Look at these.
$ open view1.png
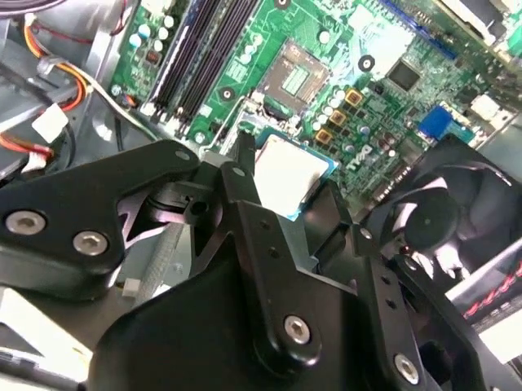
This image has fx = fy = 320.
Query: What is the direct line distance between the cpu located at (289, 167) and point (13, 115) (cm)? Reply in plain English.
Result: It's about 14.9 centimetres.
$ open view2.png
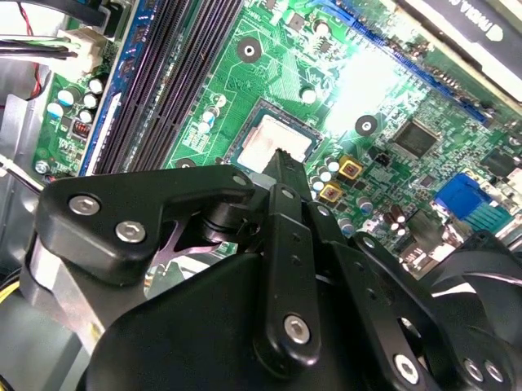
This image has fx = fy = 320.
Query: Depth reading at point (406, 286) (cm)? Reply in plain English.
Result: It's 10.8 centimetres away.
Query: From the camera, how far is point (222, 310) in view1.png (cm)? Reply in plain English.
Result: About 6.8 centimetres from the camera.
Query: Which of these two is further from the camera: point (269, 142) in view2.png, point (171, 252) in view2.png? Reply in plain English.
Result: Point (269, 142) in view2.png, it's more distant.
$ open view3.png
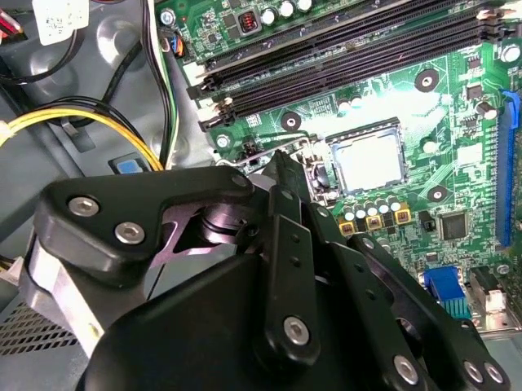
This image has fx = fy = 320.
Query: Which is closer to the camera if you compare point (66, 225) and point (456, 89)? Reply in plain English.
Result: It looks like point (66, 225) is nearer.
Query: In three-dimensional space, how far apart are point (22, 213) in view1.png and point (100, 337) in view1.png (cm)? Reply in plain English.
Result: The distance is about 2.9 centimetres.
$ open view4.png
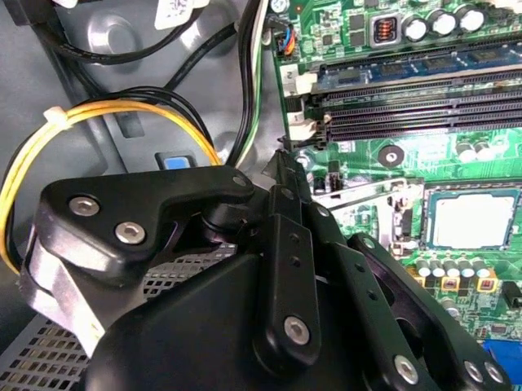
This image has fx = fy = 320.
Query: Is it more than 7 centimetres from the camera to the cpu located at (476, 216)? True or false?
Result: true
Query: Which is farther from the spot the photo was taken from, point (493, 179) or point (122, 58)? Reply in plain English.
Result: That would be point (493, 179).
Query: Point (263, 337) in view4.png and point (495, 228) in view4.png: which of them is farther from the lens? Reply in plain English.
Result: Point (495, 228) in view4.png is deeper.
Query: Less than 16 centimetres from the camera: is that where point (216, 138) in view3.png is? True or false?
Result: false
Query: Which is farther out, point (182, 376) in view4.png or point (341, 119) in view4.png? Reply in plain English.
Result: Point (341, 119) in view4.png is further.
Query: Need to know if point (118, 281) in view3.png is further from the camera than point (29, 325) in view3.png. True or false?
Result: false
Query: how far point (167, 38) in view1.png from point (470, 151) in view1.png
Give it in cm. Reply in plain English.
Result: My estimate is 20.9 centimetres.
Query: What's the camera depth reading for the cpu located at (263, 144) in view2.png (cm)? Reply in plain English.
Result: Roughly 18.0 centimetres.
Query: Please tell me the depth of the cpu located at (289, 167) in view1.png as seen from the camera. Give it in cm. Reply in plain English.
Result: Its depth is about 14.8 centimetres.
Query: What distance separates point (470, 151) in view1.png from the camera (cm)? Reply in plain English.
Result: About 19.1 centimetres.
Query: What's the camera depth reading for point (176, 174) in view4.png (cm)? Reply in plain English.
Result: That's 9.9 centimetres.
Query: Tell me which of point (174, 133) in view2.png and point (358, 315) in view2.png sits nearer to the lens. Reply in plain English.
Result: Looks like point (358, 315) in view2.png.
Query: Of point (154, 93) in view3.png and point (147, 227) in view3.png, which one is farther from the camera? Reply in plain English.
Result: Probably point (154, 93) in view3.png.
